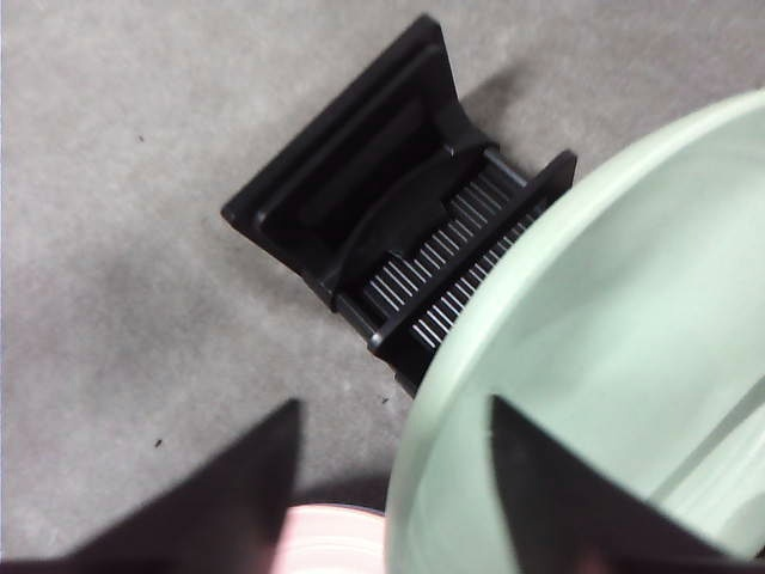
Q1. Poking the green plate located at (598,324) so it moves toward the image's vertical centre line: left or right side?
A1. right

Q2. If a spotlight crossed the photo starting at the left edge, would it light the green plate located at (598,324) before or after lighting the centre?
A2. after

